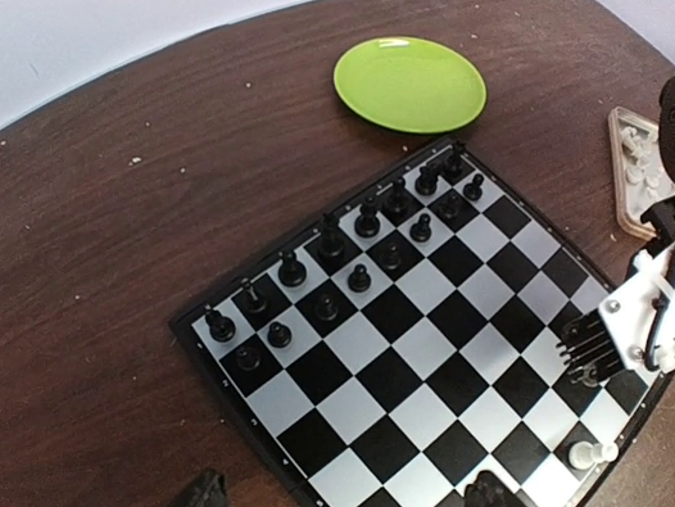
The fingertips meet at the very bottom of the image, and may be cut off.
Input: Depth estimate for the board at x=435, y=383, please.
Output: 10.5 in.
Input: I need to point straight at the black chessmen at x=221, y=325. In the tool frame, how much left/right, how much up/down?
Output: 3.3 in to the left, 2.4 in down.
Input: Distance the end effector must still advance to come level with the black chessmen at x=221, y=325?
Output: 6.8 in.
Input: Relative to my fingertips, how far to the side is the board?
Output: 2.2 in to the right.
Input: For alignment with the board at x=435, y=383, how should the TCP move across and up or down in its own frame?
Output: 2.2 in to the right, 3.5 in down.
